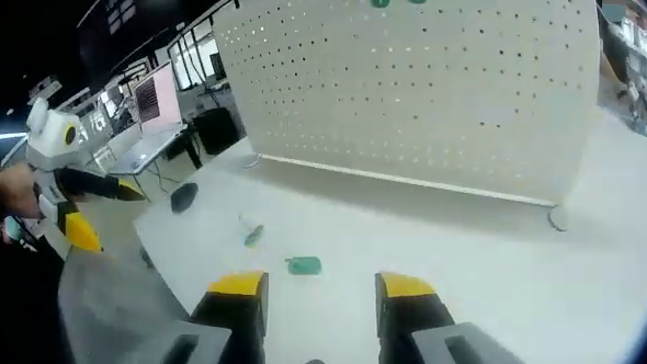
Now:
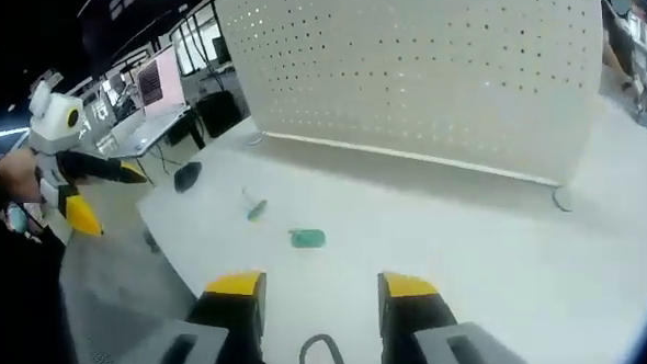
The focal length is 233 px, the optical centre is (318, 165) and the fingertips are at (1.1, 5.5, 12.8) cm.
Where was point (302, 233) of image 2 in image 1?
[299, 261]
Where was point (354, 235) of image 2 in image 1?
[350, 261]
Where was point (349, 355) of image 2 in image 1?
out of view
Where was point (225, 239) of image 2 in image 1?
[222, 264]
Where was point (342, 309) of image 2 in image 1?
[338, 334]
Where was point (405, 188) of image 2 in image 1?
[402, 214]
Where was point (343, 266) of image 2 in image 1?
[340, 293]
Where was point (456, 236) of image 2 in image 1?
[452, 261]
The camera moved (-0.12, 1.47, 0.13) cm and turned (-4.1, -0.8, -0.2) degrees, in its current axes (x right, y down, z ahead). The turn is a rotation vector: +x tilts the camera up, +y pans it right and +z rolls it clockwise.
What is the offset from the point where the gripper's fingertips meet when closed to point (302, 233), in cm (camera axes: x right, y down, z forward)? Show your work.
In image 1: (299, 261)
Lens distortion: small
Without the rotation = (299, 261) rotated by (4.1, 0.8, 0.2) degrees = (302, 242)
Parallax in y = 242 - 233 = 9 px, too small to triangulate
Depth ≈ 29.7 cm
Right of the camera ≈ -2.1 cm
Down from the camera ≈ 9.1 cm
Offset = (right, down, depth) - fingertips = (-2.1, 9.1, 29.7) - (1.1, 5.5, 12.8) = (-3.2, 3.6, 16.9) cm
Is that point where the fingertips would close? no
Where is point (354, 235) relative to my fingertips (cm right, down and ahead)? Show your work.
In image 1: (350, 261)
Lens distortion: small
Without the rotation = (350, 261) rotated by (4.1, 0.8, 0.2) degrees = (352, 242)
Parallax in y = 242 - 235 = 7 px, too small to triangulate
Depth ≈ 29.2 cm
Right of the camera ≈ 4.7 cm
Down from the camera ≈ 9.2 cm
Offset = (right, down, depth) - fingertips = (4.7, 9.2, 29.2) - (1.1, 5.5, 12.8) = (3.6, 3.7, 16.4) cm
Is that point where the fingertips would close? no
